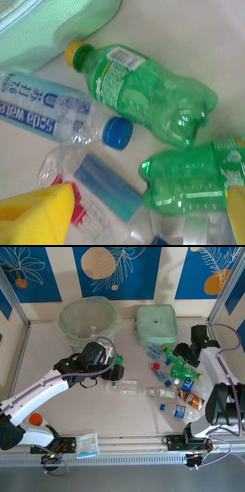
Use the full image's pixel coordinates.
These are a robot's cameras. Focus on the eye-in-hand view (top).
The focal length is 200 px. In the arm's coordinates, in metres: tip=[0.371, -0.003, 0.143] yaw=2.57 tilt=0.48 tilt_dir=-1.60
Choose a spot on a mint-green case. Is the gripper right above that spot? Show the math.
Mint-green case: at (36, 25)
Where the gripper would land: (174, 157)
Offset right in the image ≈ -0.123 m
Offset up in the image ≈ 0.116 m
Image right, in the arm's axes = (cos(yaw), sin(yaw)) = (cos(2.57), sin(2.57)) = (-0.841, 0.541)
Image up, in the arm's axes = (-sin(yaw), cos(yaw)) = (-0.541, -0.841)
Move = offset right × image right + offset up × image up = -0.123 × (-0.841, 0.541) + 0.116 × (-0.541, -0.841) = (0.041, -0.164) m
Goal = tip + move = (0.371, -0.003) + (0.041, -0.164) = (0.412, -0.167) m
Length of the move = √(0.041² + (-0.164)²) = 0.169 m
Lined up (within 0.02 m)? 0.169 ≥ 0.02, so no
